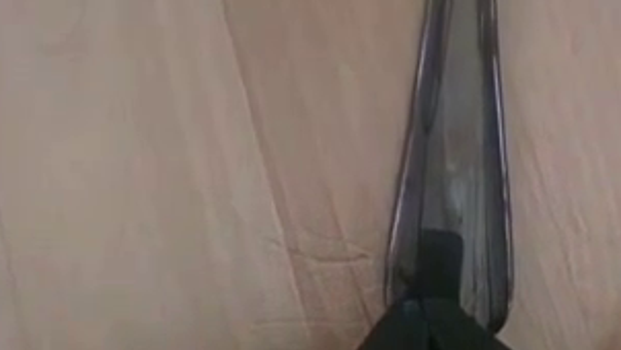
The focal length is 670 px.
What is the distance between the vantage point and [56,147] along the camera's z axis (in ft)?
0.40

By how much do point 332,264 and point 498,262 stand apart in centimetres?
2.9

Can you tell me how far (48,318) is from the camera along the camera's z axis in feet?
0.38

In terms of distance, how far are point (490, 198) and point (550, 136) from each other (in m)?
0.02

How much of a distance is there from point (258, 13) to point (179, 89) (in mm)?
20

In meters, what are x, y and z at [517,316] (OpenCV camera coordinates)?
(0.035, 0.024, 0.110)

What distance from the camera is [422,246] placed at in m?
0.11

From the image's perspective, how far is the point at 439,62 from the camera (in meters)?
0.12

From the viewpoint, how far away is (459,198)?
0.12m

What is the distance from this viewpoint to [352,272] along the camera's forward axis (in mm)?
114

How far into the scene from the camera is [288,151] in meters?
0.12

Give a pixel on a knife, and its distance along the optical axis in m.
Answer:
(451,130), 0.118 m

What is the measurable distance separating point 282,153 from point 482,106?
0.119ft

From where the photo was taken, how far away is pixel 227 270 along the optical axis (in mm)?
116

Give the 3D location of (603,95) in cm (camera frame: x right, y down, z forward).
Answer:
(5.3, -1.4, 11.8)
